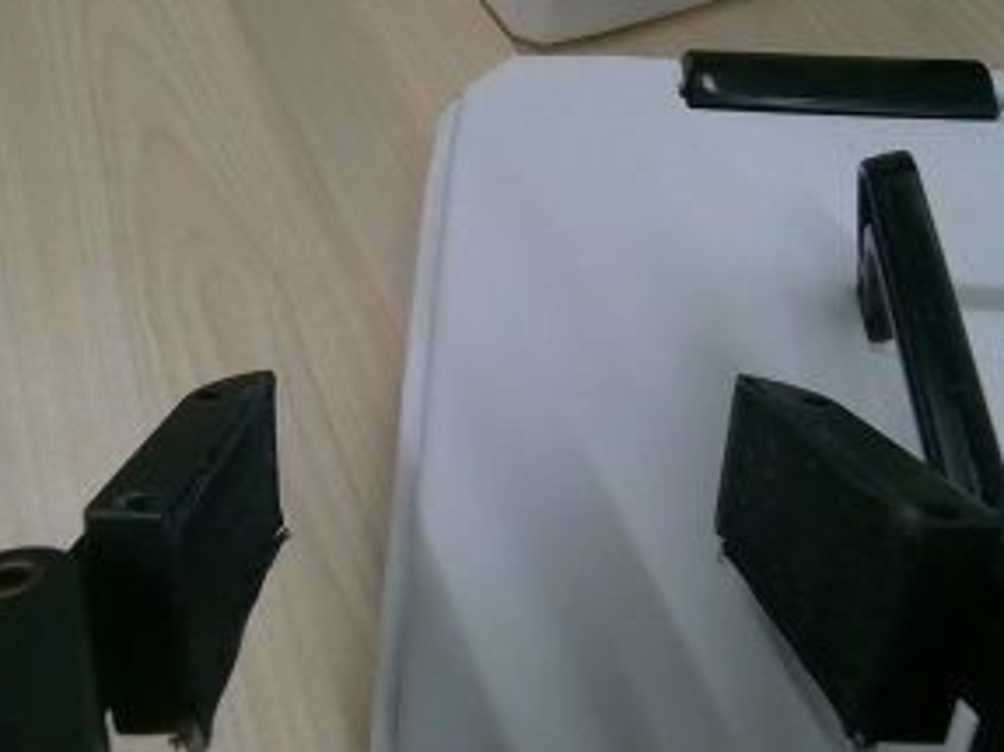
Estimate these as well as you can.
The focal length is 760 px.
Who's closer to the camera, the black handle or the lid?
The black handle, it seems.
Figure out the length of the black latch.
I make the black latch about 6.8 centimetres.
